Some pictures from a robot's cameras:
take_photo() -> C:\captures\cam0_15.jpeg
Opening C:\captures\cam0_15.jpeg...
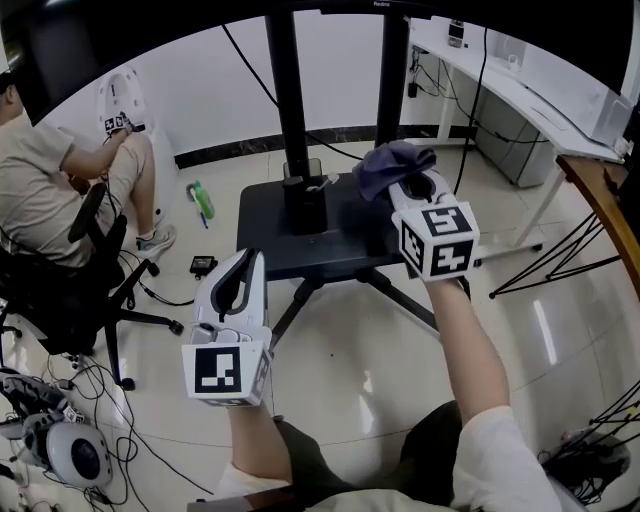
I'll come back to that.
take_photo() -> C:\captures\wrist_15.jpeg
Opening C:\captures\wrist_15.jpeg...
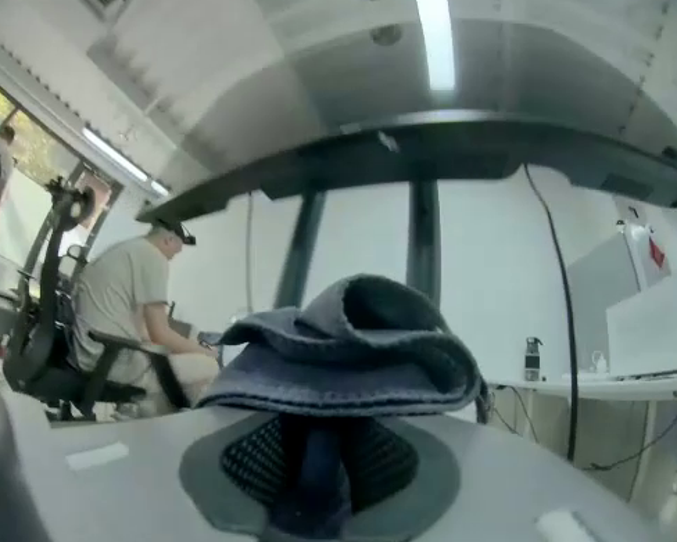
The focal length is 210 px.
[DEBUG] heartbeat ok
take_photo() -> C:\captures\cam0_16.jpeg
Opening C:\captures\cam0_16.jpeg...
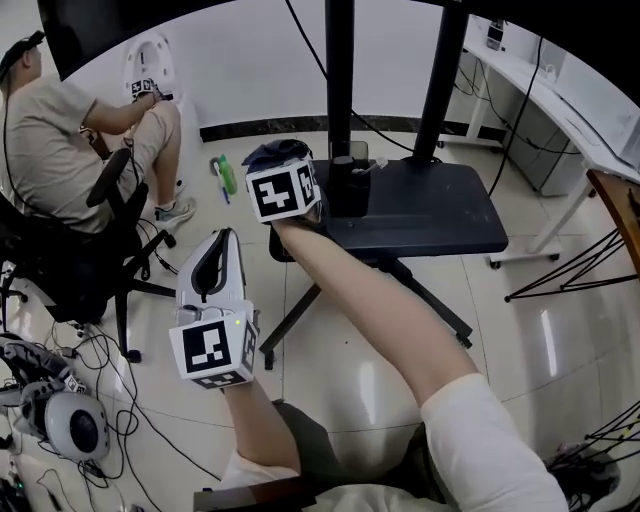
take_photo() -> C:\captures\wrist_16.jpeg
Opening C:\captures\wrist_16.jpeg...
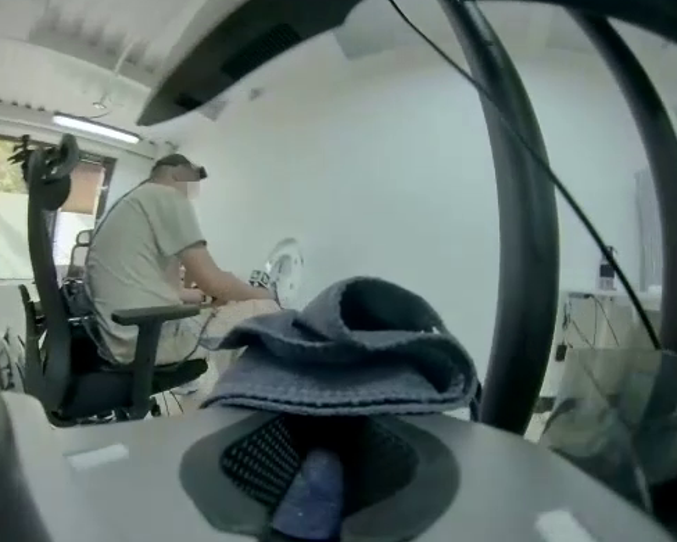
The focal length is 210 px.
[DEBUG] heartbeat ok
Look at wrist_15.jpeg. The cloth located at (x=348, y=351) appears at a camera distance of 0.083m.
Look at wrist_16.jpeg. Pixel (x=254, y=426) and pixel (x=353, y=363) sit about 0.046m from each other.
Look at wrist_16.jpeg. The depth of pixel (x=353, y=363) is 0.084m.
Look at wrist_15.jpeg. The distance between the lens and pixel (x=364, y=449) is 0.075m.
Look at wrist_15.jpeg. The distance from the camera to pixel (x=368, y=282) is 0.100m.
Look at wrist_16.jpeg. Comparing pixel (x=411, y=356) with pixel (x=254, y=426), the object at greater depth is pixel (x=411, y=356).
